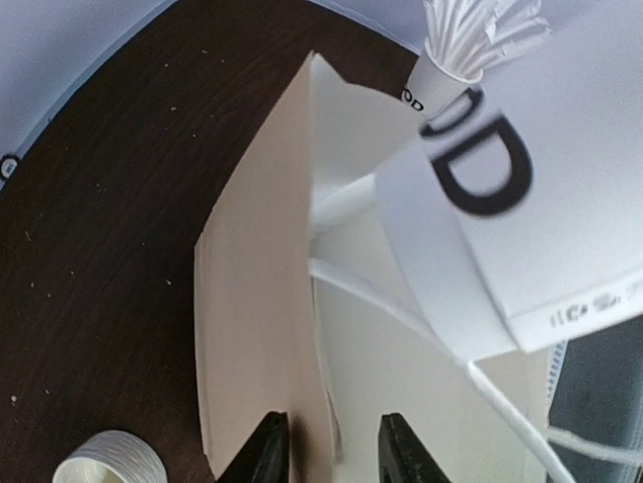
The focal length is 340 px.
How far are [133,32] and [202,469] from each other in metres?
0.61

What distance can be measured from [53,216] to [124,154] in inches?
4.62

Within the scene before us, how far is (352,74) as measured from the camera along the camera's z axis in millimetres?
471

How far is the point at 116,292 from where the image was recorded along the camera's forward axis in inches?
12.65

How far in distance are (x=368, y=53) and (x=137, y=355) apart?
53.5 cm

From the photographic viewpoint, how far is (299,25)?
0.48 metres

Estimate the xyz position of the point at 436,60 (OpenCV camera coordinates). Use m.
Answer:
(0.140, -0.224, 0.363)

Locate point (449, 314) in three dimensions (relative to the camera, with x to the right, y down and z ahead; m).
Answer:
(0.025, 0.014, 0.063)

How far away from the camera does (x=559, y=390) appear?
399 millimetres

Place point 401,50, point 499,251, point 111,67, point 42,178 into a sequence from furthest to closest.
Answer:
point 401,50 → point 111,67 → point 42,178 → point 499,251

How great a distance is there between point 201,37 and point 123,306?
39.8 cm

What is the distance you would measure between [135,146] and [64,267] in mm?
169

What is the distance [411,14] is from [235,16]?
12.28 inches

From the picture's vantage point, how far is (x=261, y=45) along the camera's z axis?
453 mm

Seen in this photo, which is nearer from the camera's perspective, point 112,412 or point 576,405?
point 112,412

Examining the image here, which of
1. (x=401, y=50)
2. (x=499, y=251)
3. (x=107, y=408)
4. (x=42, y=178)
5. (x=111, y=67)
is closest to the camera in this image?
(x=499, y=251)

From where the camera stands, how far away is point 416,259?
0.06 meters

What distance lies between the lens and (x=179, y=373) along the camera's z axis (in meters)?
0.31

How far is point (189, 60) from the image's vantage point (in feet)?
1.38

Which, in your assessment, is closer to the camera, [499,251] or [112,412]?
[499,251]

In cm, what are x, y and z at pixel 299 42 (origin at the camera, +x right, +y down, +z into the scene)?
(-3.6, -31.1, 47.0)

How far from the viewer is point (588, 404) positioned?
0.40 meters

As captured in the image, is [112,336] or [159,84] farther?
[159,84]
